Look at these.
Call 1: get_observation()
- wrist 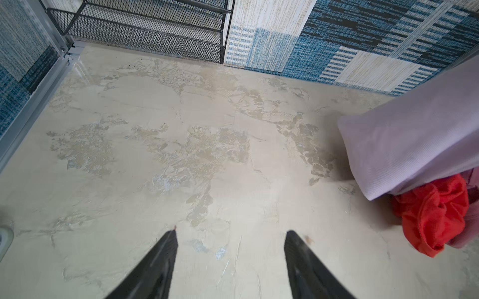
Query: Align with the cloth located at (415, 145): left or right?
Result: right
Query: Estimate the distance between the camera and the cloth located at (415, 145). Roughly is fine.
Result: 0.27 metres
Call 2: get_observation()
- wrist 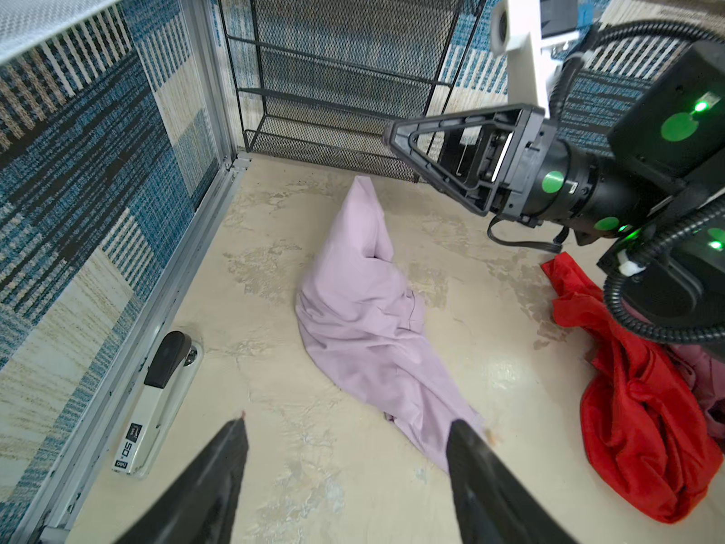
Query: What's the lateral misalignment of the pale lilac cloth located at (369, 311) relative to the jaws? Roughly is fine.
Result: right: 0.04 metres
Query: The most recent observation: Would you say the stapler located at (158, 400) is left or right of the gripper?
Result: left
